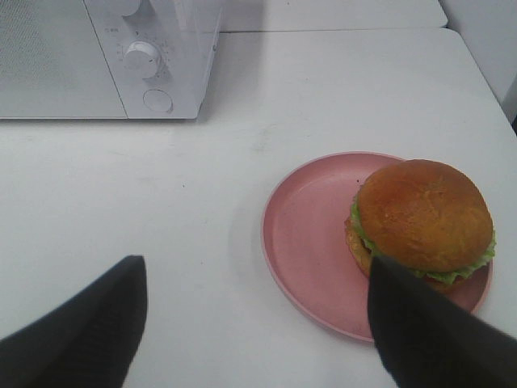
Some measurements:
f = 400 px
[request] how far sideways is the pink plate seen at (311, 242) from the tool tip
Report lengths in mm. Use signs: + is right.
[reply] +58
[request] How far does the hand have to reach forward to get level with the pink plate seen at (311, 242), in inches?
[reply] 10.0
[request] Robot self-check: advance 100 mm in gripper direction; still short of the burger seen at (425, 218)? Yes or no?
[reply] Yes
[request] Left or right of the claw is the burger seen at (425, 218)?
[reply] right
